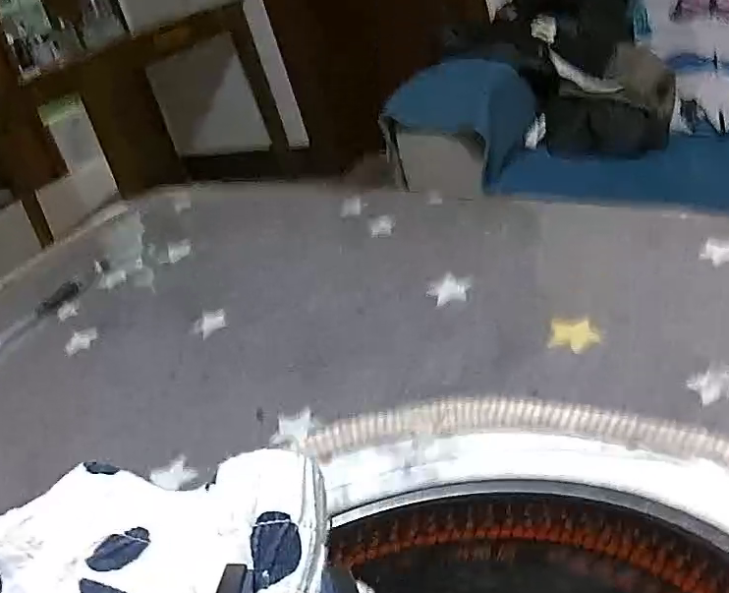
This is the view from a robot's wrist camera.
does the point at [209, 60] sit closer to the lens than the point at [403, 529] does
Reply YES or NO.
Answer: NO
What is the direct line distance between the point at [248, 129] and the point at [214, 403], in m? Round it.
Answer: I get 2.7 m.
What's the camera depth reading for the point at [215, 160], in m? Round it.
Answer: Maybe 3.1 m.
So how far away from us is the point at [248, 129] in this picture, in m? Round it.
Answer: The point at [248, 129] sits about 2.9 m away.
